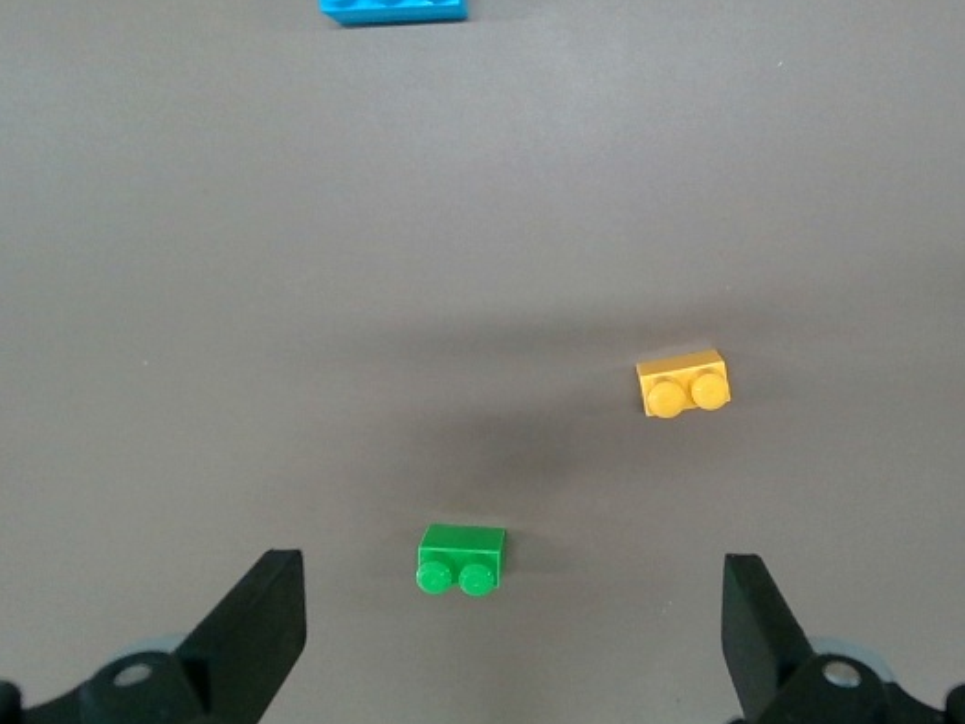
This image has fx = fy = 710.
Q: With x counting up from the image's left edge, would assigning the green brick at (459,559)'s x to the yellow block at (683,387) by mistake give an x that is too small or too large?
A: too small
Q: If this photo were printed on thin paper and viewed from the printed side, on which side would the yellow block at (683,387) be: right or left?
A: right
